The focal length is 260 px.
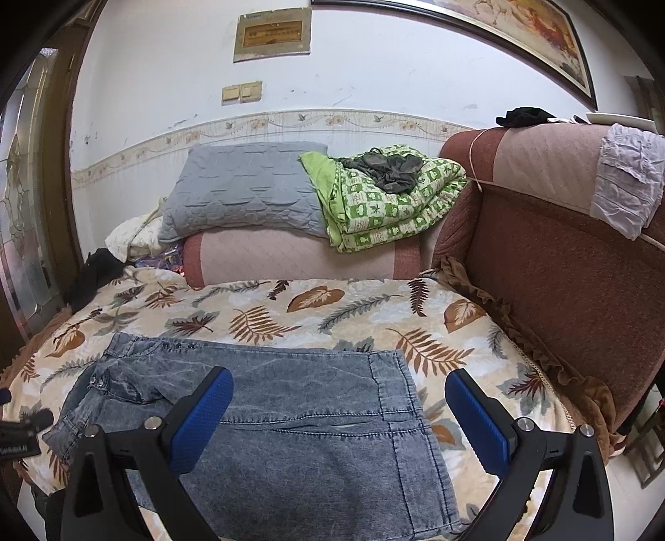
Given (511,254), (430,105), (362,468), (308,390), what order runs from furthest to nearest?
(430,105) > (511,254) > (308,390) > (362,468)

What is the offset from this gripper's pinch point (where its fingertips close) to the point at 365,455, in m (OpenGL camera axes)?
(0.035, -0.170, -0.148)

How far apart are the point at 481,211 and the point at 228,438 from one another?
0.90 m

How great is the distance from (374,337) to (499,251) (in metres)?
0.46

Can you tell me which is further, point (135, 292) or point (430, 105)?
point (430, 105)

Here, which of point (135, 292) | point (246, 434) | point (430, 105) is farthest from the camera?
point (430, 105)

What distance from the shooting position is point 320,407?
1.157 ft

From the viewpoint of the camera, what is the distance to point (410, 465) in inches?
10.19

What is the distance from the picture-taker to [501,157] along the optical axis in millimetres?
526

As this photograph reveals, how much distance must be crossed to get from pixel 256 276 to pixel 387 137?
0.76 metres

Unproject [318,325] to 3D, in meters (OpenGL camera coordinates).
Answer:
(-0.041, -0.072, -0.574)

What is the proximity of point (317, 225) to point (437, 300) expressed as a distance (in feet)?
1.34

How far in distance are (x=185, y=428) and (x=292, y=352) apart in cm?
41.3

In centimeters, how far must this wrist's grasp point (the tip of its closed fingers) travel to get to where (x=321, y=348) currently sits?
38.1

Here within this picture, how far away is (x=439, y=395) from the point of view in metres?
0.38

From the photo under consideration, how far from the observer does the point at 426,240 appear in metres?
0.82

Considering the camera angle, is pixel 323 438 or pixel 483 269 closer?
pixel 323 438

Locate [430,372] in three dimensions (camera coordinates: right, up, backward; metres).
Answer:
(0.173, -0.145, -0.435)

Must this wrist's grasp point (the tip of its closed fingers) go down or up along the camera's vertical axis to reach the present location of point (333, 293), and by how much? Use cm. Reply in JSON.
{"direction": "up", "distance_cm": 3.7}

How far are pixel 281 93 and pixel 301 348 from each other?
38.52 inches

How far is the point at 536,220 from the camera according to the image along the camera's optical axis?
1.520 feet

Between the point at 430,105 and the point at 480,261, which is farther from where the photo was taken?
the point at 430,105

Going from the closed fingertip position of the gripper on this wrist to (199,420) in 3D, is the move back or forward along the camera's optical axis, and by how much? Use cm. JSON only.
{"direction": "back", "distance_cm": 5.4}

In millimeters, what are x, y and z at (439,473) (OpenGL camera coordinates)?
(126, -222, -240)

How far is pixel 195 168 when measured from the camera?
751 mm

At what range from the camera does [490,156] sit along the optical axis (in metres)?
0.58

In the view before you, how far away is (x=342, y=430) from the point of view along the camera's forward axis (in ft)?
1.02
